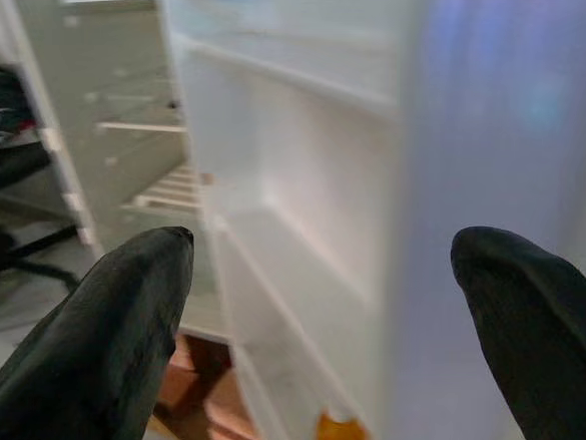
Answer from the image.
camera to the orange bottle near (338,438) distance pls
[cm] About 40.8 cm
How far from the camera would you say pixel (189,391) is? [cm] About 92.7 cm
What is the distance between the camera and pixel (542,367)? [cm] About 6.9 cm
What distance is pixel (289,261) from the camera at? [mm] About 374 mm
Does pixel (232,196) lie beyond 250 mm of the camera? Yes
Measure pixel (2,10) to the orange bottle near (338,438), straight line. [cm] About 74.0 cm
